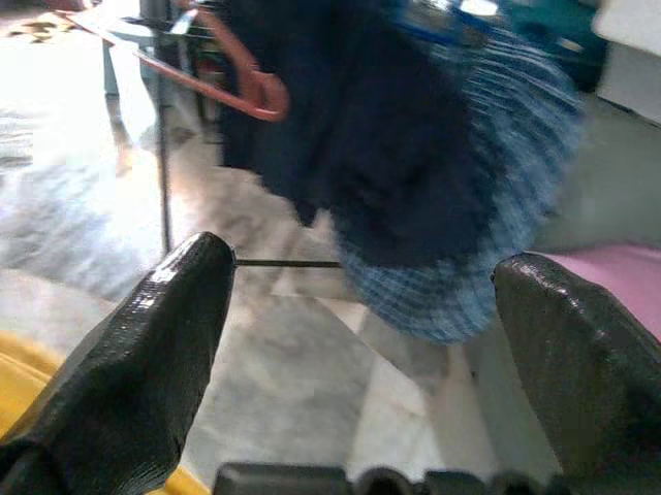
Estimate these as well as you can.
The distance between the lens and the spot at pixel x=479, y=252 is 469 millimeters.
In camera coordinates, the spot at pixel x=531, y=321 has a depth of 86 millimeters.
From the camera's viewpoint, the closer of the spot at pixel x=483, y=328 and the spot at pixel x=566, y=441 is the spot at pixel x=566, y=441.
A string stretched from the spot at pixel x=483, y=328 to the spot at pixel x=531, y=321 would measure 483 millimeters.
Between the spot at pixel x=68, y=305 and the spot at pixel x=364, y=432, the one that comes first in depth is the spot at pixel x=364, y=432.
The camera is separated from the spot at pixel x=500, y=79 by 405 millimeters.
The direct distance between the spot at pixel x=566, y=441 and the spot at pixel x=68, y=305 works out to 1091 millimeters.
